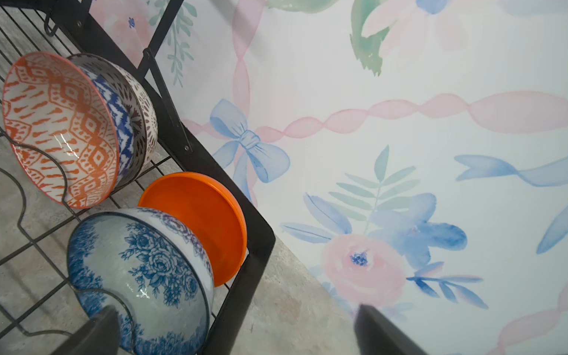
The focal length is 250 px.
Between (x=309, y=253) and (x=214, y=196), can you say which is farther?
(x=309, y=253)

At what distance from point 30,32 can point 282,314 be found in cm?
47.6

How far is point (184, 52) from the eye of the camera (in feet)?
1.150

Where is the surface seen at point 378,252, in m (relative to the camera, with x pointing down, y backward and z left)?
(0.109, -0.421, -0.143)

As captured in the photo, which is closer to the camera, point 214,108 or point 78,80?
point 78,80

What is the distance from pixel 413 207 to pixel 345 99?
16.9 centimetres

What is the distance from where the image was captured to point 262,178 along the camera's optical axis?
0.411m

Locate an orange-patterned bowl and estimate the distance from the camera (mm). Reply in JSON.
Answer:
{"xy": [59, 128], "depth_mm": 209}

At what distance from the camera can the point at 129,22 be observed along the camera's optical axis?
343 mm

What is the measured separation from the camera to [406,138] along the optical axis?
34.3cm

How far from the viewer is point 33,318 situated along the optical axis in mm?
158

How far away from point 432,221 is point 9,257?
0.461 m

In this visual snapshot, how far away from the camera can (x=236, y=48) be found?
33.6 cm

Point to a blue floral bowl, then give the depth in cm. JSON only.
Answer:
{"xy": [148, 274], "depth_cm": 20.0}

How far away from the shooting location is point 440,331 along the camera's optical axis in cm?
45.7

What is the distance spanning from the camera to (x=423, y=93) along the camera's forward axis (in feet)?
1.050

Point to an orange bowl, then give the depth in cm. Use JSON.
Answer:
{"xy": [205, 223], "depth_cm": 24.1}

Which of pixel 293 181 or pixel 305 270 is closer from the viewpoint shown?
pixel 293 181

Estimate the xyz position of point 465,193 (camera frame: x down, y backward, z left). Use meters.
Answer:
(0.019, -0.357, -0.222)

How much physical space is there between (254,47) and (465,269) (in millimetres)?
412
